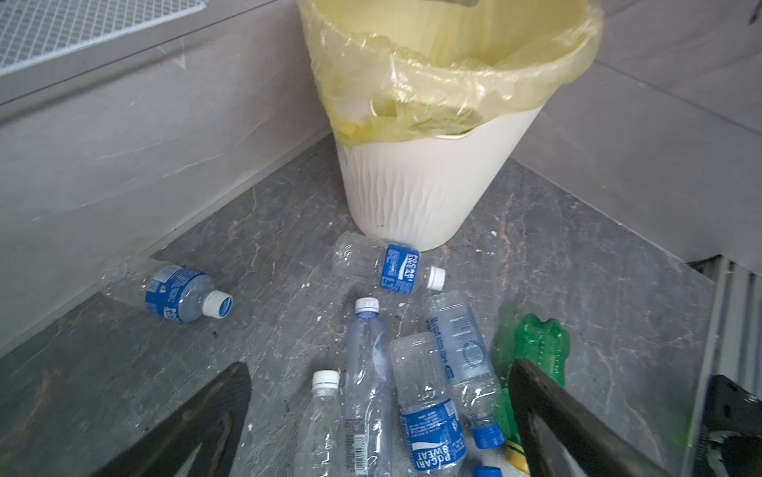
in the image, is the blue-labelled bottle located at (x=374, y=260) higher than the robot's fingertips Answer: yes
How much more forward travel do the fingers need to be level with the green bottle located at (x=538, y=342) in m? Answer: 0.172
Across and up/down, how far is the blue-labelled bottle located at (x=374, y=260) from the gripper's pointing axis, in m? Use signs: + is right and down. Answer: (-0.005, 0.119)
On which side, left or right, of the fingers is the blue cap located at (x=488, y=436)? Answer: right
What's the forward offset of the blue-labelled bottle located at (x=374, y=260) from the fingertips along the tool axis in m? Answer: 0.250
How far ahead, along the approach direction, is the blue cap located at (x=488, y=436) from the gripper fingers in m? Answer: 0.103
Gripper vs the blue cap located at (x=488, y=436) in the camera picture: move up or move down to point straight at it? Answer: down
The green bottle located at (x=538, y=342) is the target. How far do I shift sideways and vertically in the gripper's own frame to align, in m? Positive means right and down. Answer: (0.199, 0.182)
